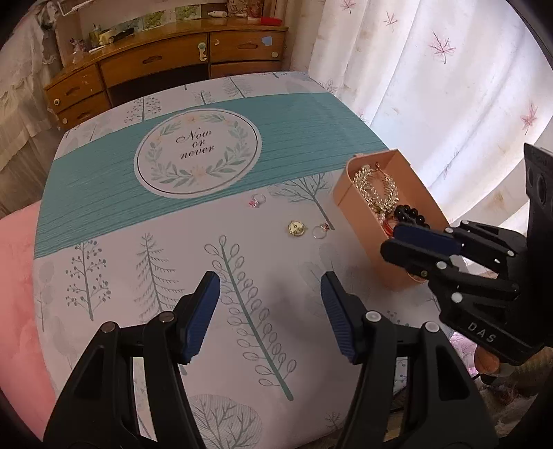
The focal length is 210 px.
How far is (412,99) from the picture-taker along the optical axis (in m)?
0.334

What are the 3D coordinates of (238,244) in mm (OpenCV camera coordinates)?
(-36, 29, 233)

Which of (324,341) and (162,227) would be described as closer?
(324,341)

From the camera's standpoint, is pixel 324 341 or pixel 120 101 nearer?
pixel 324 341

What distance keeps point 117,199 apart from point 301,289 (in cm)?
27.0

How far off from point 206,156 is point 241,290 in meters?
0.196

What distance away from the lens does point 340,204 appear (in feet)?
0.873

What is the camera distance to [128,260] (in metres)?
0.205

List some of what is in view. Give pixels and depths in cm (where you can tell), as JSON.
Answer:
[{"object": "pink-stone ring", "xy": [258, 200]}, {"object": "pink cushion", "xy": [14, 276]}, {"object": "gold round pendant", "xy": [296, 228], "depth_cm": 24.5}, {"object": "peach tray", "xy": [349, 204], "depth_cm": 24.8}, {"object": "table", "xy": [104, 193], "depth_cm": 24.3}, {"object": "red stone", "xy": [320, 230], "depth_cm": 25.1}]

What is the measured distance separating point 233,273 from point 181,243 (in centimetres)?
7.0

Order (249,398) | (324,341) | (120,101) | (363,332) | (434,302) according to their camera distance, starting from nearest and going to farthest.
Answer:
(363,332) < (249,398) < (324,341) < (434,302) < (120,101)

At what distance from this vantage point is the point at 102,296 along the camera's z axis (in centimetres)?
17.7

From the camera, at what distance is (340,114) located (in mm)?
394

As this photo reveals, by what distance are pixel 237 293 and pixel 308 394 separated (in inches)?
5.24

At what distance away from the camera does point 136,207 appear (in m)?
0.240

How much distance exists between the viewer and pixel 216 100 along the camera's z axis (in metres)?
0.374

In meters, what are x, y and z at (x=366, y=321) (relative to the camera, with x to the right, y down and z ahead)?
(0.038, 0.041, 0.072)

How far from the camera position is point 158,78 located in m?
0.702
